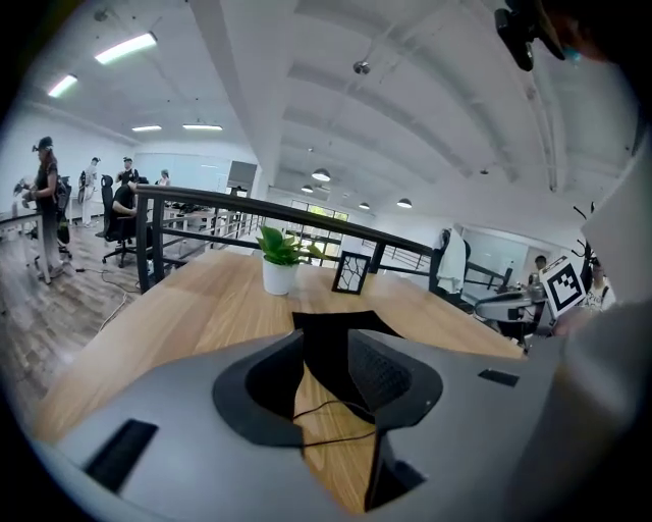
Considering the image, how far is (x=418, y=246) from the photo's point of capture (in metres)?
1.073

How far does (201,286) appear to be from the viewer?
1.107ft

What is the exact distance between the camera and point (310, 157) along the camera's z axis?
15.676ft

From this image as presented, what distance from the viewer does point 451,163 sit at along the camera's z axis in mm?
3183

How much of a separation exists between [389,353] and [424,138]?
4547 millimetres

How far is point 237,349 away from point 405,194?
6.672 metres

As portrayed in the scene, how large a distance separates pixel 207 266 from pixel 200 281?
0.388 ft

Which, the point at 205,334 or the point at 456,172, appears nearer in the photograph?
the point at 205,334

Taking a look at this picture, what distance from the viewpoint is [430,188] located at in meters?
4.667

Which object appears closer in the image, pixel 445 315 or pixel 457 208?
pixel 445 315

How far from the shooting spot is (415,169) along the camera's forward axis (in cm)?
409.1

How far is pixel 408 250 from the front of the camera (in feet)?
3.537

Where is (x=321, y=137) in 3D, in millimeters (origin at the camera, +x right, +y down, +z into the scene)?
(-170, -3371, 3689)

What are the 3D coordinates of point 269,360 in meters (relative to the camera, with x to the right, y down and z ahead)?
(-0.031, 0.056, 0.071)

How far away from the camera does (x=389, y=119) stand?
8.481 feet

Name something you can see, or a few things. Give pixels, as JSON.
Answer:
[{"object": "string", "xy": [320, 406]}]

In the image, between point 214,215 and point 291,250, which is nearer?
point 291,250

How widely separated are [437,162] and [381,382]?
5301 mm
